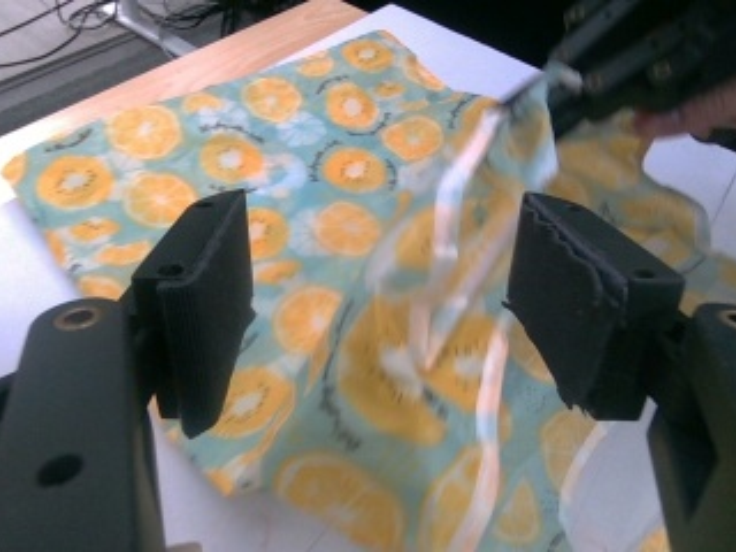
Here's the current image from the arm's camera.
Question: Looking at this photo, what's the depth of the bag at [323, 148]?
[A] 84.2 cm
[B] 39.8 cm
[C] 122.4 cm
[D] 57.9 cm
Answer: [B]

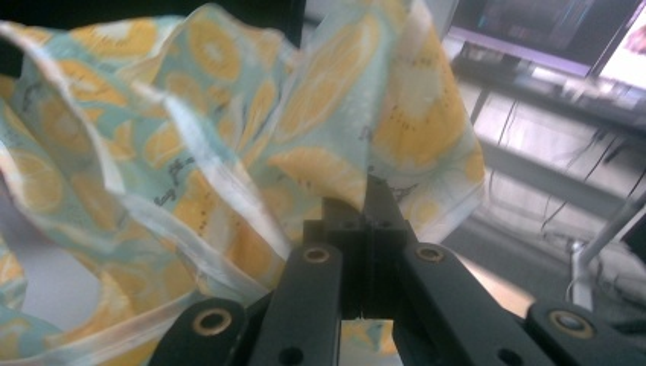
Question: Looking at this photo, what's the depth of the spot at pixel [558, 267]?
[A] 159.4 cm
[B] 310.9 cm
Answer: [A]

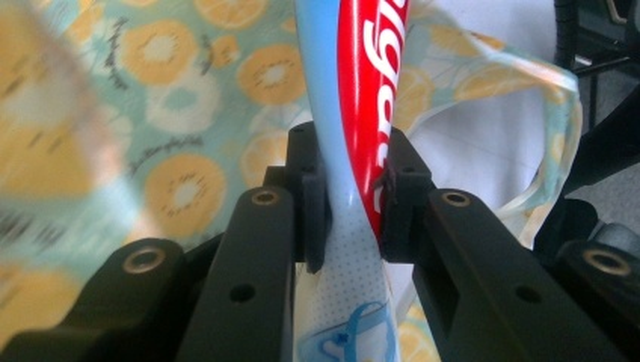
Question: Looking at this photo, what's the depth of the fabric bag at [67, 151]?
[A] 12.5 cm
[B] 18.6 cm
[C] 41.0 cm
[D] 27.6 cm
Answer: [B]

